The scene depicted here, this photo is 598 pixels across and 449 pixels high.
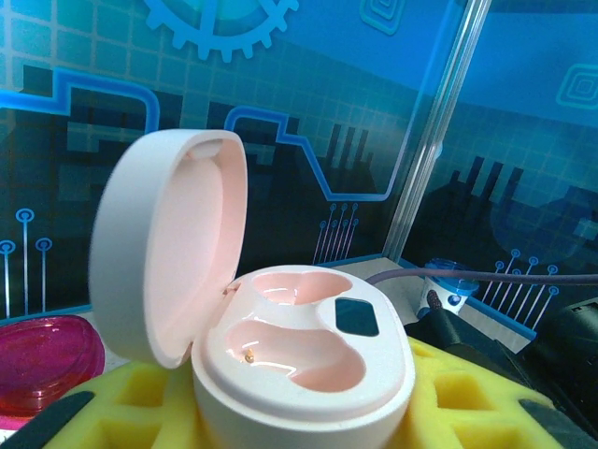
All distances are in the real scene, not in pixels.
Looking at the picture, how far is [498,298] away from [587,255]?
0.626 feet

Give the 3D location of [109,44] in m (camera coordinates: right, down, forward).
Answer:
(-0.217, -0.205, 0.412)

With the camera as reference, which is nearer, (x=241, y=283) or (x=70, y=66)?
(x=241, y=283)

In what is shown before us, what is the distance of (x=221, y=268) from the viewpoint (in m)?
0.092

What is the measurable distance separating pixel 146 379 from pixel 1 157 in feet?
1.464

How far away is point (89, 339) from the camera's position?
29.3 cm

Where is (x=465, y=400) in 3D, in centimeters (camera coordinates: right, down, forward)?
(3.0, 3.2, 6.6)

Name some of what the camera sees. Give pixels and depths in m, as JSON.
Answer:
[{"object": "charging case", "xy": [308, 375], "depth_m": 0.063}]

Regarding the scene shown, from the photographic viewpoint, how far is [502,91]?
2.547 ft

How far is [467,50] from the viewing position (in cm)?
81.0

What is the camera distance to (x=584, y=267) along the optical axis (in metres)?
0.690

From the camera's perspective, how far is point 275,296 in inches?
3.57

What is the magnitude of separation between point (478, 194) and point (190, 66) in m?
0.669

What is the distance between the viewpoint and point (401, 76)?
2.485ft

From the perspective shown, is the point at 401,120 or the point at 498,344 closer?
the point at 498,344

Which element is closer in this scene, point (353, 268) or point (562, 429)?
point (562, 429)

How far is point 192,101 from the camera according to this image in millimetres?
501

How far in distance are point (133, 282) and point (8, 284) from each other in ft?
1.709
